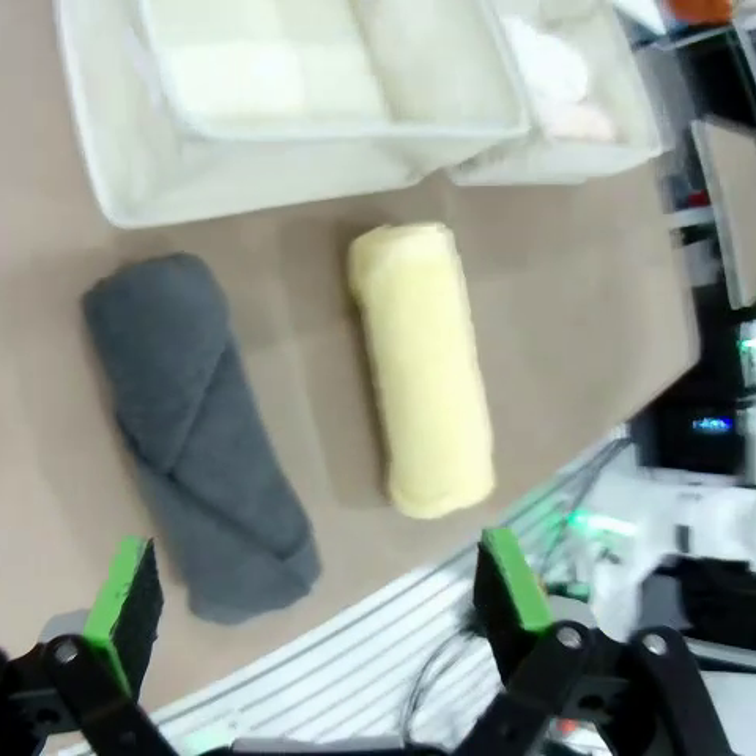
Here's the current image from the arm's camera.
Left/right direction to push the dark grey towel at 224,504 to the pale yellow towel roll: right.
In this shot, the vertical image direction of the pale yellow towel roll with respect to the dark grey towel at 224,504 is up.
